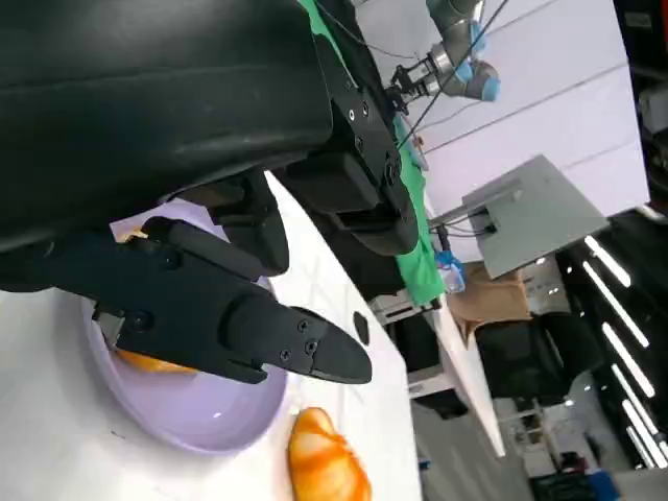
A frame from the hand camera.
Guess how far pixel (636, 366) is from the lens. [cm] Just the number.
498
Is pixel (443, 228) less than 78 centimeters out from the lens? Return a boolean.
false
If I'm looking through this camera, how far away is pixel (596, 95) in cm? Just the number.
194
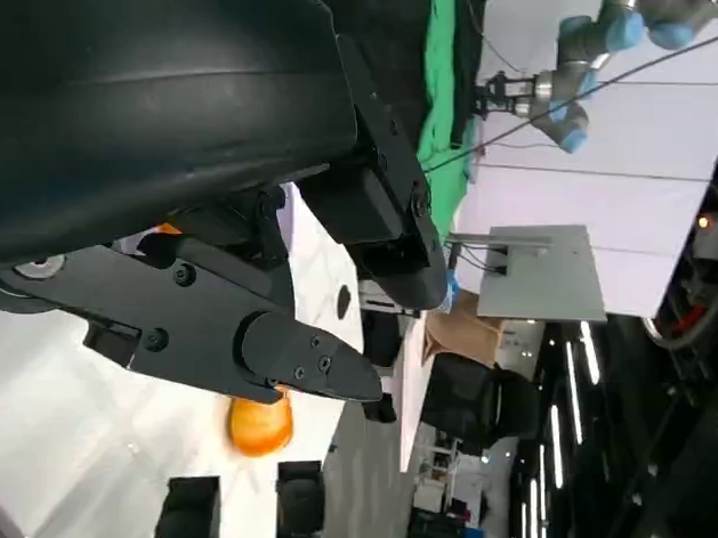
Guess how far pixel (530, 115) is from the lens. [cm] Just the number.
128
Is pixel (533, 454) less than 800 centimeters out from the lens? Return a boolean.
true
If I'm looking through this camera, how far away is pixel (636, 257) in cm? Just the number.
219
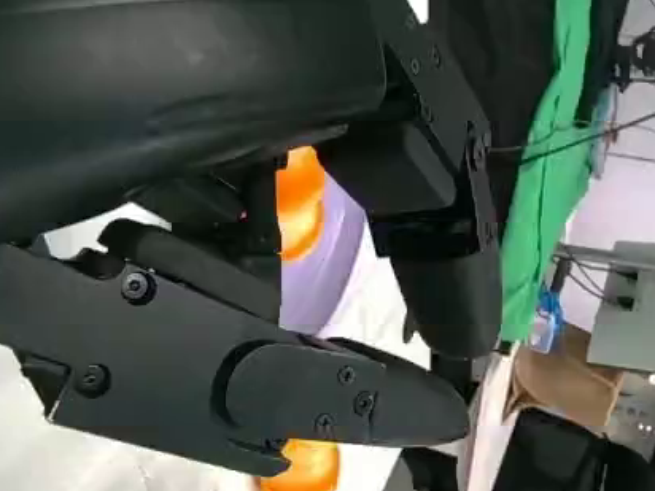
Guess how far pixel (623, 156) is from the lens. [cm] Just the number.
212
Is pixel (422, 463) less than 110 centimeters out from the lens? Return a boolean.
false
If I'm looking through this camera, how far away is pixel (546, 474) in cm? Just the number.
215
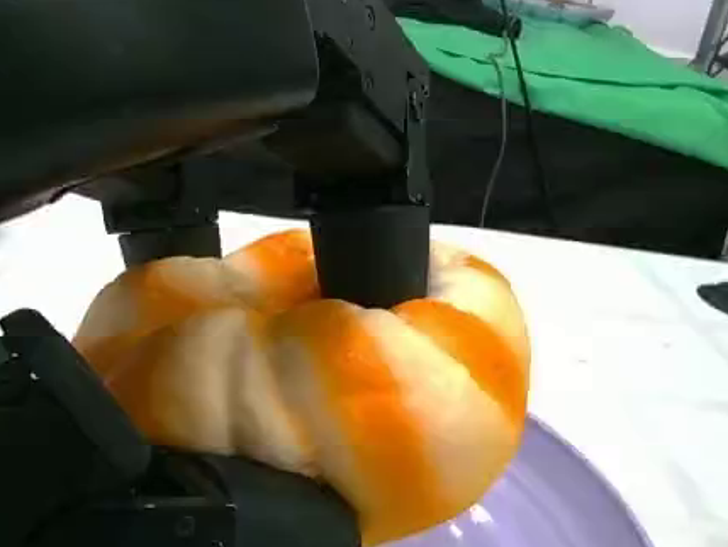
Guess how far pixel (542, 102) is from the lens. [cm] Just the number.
69
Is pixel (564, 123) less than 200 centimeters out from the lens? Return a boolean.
true
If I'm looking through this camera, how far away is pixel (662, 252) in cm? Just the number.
77
